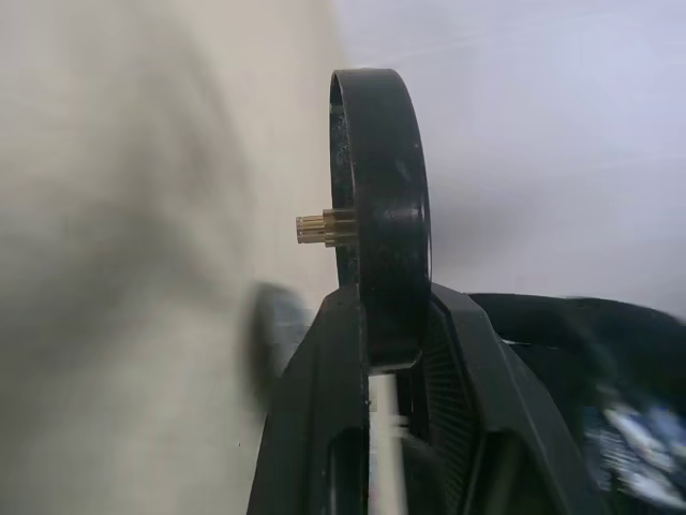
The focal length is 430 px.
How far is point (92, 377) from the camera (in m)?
0.092
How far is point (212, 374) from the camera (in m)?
0.144
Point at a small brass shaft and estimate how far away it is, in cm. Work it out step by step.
Location: (332, 227)
Opposite edges: (325, 209), (327, 246)
Size in the image = sqrt((327 - 325)^2 + (246 - 209)^2) = 37 px
Real size: about 1.1 cm
Depth = focal length * real size / size in the image = 430 * 1.1 / 37 = 12.8 cm
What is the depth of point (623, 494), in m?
0.509
